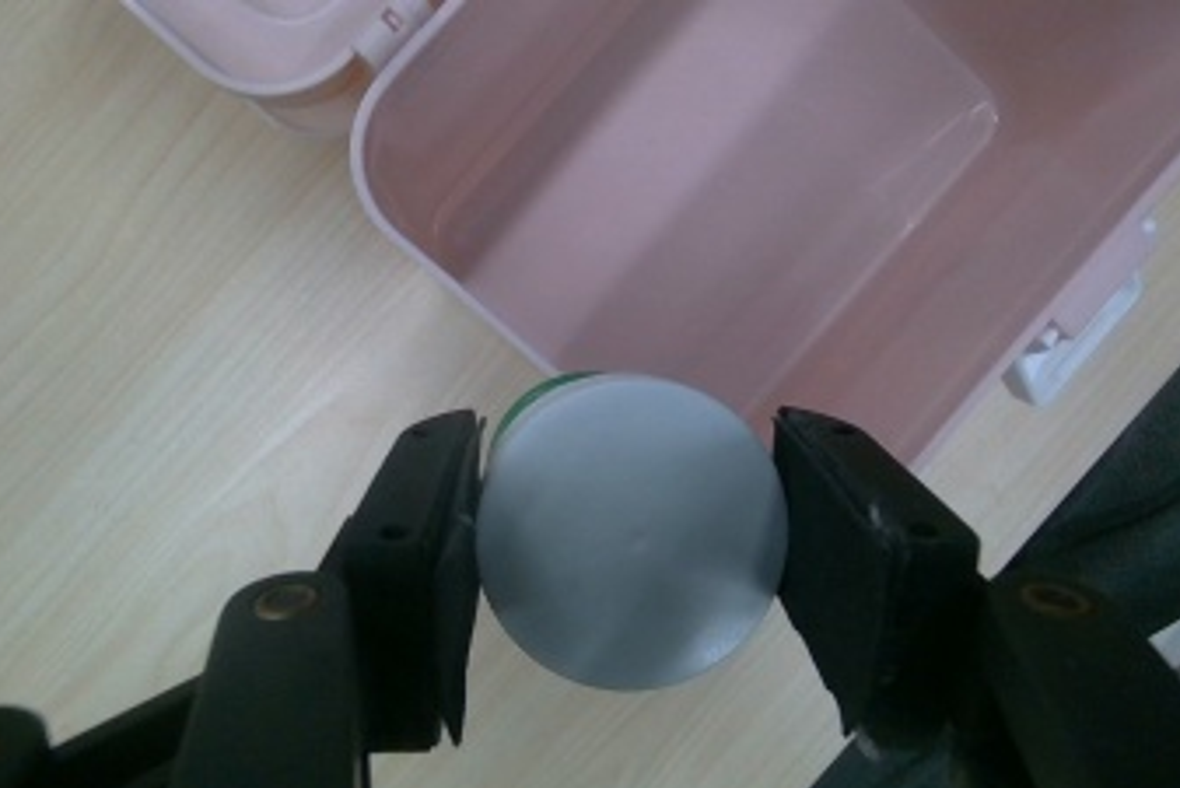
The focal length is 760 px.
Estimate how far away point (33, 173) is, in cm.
28.5
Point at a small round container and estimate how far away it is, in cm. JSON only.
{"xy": [632, 499], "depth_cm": 9.3}
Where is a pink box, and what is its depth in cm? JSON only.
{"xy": [779, 201], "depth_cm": 30.7}
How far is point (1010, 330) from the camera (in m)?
0.194
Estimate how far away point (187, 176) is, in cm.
29.0
